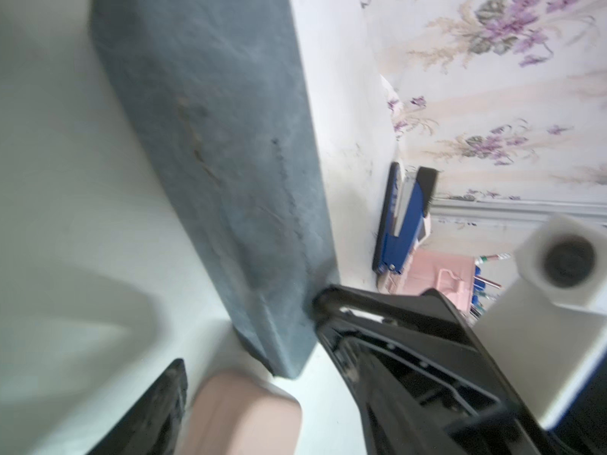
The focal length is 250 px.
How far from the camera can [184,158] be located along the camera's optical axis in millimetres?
74

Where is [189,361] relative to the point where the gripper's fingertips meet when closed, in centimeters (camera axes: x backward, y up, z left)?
(-1.7, -0.8, 4.3)

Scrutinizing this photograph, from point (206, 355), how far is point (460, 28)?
1.226ft

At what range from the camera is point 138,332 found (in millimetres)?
91

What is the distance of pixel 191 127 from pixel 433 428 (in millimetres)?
96

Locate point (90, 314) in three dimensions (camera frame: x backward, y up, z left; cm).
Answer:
(-7.7, -2.7, 7.0)

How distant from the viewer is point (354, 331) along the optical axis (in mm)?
136

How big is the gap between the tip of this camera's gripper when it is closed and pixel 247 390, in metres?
0.032

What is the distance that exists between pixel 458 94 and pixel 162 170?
1.362 ft

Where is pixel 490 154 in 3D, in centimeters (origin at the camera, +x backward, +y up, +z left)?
(-48.1, 12.1, -32.4)

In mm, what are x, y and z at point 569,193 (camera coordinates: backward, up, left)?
(-542, 61, -504)

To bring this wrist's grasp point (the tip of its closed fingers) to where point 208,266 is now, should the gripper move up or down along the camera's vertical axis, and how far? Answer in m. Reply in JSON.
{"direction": "up", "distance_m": 0.033}

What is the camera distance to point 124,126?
3.17 inches

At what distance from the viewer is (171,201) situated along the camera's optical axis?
0.314 feet

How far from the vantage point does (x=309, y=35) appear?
0.173 meters

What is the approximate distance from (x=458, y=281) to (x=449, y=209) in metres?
0.273

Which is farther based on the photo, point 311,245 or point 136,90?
point 311,245

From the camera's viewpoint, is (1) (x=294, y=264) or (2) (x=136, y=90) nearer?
(2) (x=136, y=90)

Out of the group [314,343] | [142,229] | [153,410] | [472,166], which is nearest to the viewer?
[153,410]

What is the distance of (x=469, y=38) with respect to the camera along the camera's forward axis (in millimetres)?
296

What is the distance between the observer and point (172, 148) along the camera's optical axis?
74 mm

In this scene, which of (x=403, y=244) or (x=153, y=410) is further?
(x=403, y=244)

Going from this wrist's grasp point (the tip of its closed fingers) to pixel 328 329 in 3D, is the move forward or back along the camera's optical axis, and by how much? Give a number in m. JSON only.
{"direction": "forward", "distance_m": 0.042}

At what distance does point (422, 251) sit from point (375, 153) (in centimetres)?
25.7

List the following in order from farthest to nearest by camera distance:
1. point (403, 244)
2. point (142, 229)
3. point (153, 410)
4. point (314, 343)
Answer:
1. point (403, 244)
2. point (314, 343)
3. point (142, 229)
4. point (153, 410)

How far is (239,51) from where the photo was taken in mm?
78

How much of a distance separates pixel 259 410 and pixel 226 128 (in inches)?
4.37
